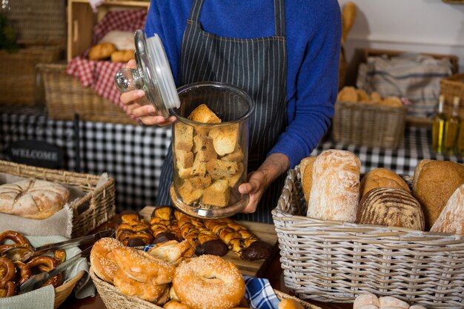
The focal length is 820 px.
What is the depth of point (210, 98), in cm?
176.4
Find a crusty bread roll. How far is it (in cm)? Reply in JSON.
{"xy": [335, 186], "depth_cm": 169.2}
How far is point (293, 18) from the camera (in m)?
2.057
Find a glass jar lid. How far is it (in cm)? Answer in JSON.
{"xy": [150, 74], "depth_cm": 157.1}
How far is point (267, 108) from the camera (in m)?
2.119
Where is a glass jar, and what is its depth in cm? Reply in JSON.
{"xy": [210, 151], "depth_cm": 164.0}
